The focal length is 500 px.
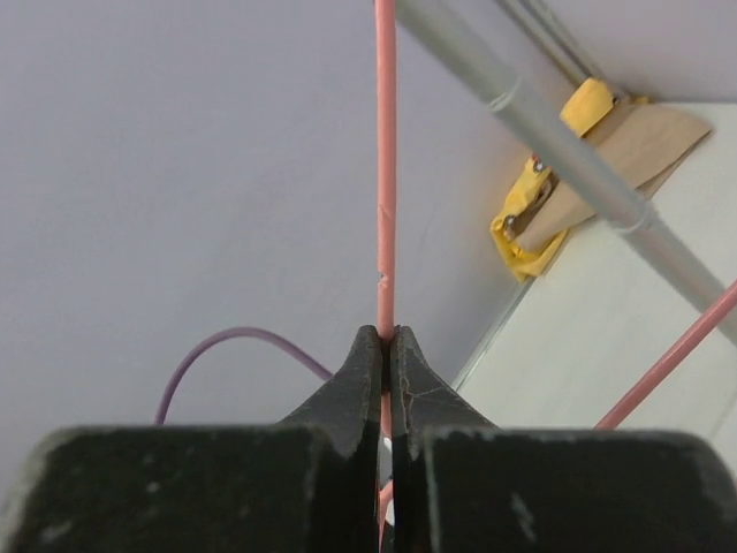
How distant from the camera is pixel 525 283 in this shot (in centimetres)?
70.5

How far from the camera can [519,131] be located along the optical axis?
0.246m

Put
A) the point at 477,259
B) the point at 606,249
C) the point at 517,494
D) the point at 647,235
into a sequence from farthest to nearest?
the point at 477,259 → the point at 606,249 → the point at 647,235 → the point at 517,494

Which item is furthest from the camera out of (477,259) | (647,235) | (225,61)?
(477,259)

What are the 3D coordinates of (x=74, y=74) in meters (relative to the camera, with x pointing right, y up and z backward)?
(-0.297, 0.205, -0.516)

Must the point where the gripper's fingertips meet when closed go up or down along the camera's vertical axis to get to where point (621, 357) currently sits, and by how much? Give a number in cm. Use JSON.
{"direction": "down", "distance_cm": 7.1}

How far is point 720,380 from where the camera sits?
43.8cm

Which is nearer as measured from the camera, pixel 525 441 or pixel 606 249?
pixel 525 441

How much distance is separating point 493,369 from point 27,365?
1.879 ft

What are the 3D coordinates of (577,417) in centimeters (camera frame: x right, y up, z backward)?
(23.2, -15.6, -53.7)

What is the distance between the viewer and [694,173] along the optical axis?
56.1 centimetres

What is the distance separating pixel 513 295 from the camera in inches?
30.77

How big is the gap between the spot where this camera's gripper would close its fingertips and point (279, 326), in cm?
54.6

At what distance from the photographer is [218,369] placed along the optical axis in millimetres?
668

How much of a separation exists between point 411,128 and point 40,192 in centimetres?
43.2

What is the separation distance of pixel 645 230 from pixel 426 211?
0.427 m

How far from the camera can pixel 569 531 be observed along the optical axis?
3.0 cm

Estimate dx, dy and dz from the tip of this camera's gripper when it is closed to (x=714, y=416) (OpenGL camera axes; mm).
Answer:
(305, -108, -279)

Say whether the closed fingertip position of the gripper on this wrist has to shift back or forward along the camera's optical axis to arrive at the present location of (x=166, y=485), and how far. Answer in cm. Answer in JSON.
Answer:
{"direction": "back", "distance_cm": 11.6}

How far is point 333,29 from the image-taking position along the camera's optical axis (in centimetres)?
58.3

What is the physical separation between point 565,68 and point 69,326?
0.723 metres

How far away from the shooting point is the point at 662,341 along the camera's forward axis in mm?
499

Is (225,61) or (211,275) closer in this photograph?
(225,61)

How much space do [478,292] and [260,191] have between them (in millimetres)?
362

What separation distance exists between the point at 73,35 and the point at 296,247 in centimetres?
32.0

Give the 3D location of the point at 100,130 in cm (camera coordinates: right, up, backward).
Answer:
(-28.3, 15.5, -54.0)

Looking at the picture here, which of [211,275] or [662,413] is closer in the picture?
[662,413]
